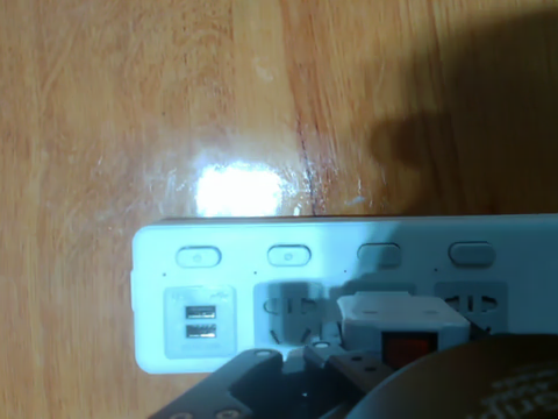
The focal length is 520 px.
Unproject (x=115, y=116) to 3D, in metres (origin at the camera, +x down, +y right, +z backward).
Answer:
(-0.048, -0.084, -0.276)

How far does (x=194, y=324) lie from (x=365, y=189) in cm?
10.9

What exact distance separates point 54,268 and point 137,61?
116 millimetres

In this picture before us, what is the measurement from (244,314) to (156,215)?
0.073 meters

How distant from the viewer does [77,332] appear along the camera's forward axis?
0.926 feet

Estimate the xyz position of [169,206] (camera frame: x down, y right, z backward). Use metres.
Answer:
(-0.002, -0.057, -0.277)

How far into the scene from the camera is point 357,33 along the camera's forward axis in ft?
0.882

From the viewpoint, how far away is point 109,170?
27.8cm

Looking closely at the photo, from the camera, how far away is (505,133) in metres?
0.267

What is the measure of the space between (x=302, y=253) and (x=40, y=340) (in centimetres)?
15.0

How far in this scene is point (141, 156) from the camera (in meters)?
0.277

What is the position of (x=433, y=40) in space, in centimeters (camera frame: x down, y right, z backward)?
(-8.7, 7.9, -26.7)

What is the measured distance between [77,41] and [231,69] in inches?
3.15

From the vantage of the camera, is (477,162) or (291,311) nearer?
(291,311)

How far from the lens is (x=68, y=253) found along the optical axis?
28.0 cm

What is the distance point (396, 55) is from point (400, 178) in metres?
0.063

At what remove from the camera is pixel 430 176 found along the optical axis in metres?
0.270

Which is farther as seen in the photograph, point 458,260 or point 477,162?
point 477,162

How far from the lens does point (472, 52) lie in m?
0.266

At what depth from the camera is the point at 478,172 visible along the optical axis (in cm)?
26.9

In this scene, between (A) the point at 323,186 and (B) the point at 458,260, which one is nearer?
(B) the point at 458,260
